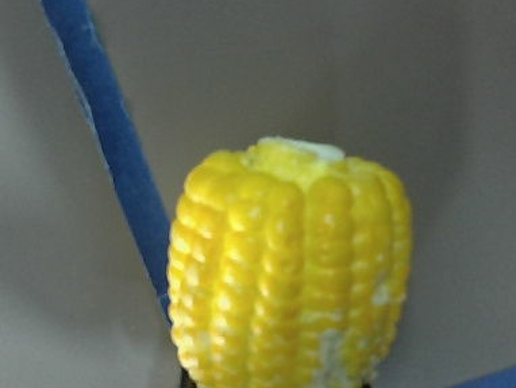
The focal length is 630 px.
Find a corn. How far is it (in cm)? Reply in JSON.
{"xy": [289, 252], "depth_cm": 12.1}
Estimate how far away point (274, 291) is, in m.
0.122
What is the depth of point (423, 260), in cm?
17.5
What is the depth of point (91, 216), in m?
0.167
